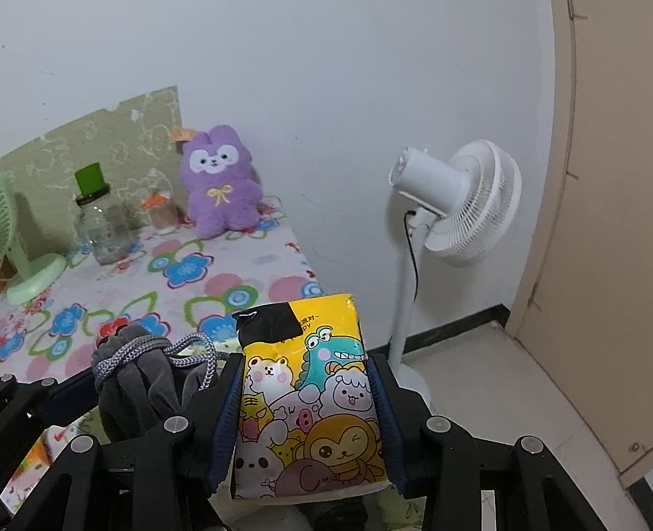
For this image, is the camera closer to pixel <341, 362> or not, when compared with pixel <444, 148>? True or false?
true

For this image, is the camera closer to the tissue pack located at <309, 399> or not, when compared with pixel <286, 176>? True or false?
true

For this image, is the camera closer to pixel <445, 144> or not, when compared with pixel <360, 73>? True or false?
false

For this image, is the camera closer to pixel <316, 228> or not, when compared with pixel <115, 337>? True or false?
false

Now find how far the tissue pack located at <309, 399> is from pixel <316, 228>. (in cm)
70.9 centimetres

